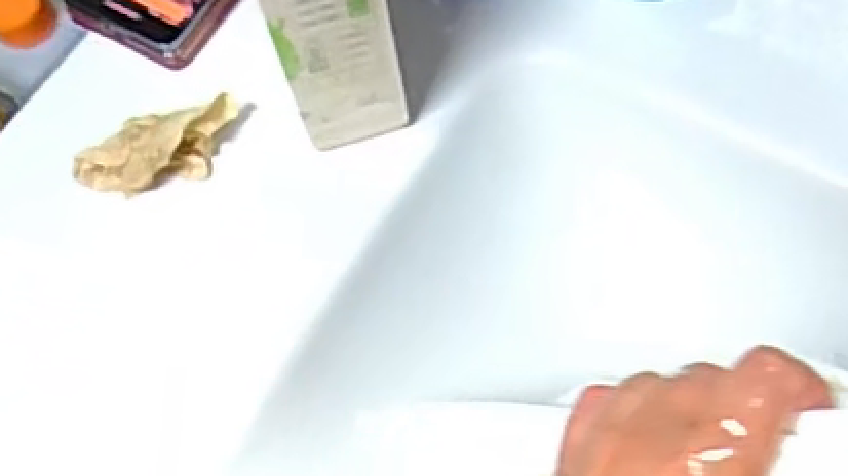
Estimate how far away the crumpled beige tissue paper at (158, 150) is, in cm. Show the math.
Edge pixels: (73, 165), (242, 117)
Actual size ≈ 8.9 cm
Apparent size = √((242 − 73)² + (165 − 117)²) = 176 px
Focal length ≈ 1140 px
Distance = focal length × actual size / apparent size = 1140 × 8.9 / 176 = 57.6 cm
